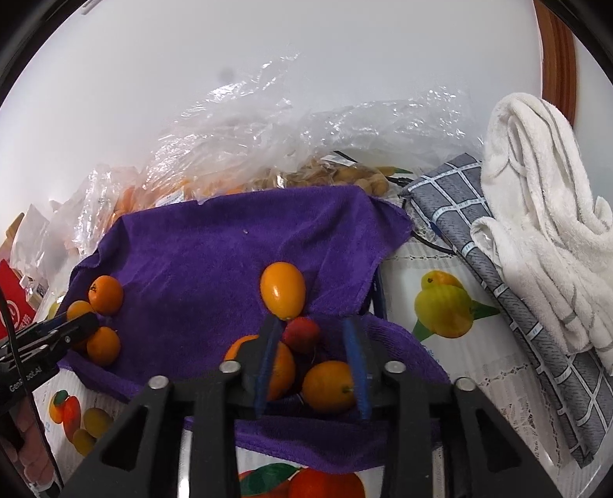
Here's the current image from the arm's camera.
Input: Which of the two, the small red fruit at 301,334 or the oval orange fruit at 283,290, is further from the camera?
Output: The oval orange fruit.
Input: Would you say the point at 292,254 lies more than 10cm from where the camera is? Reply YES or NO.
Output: YES.
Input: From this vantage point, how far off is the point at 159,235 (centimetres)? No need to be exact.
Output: 26cm.
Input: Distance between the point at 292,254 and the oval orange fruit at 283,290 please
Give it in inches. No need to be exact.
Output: 2in.
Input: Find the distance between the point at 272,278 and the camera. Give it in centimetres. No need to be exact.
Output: 16cm.
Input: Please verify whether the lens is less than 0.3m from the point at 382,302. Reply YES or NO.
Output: YES.
